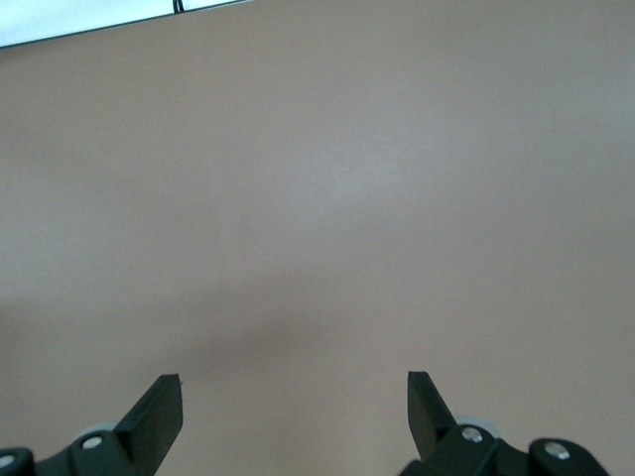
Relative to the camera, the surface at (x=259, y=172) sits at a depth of 24.8 inches.
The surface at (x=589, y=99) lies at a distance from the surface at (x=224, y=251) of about 25.7 inches.
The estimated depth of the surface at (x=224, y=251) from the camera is 25.1 inches.
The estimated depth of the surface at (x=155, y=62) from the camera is 24.1 inches.
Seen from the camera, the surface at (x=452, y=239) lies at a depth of 25.2 inches.
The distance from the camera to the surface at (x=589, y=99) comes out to 24.7 inches.
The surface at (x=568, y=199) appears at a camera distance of 25.2 inches.
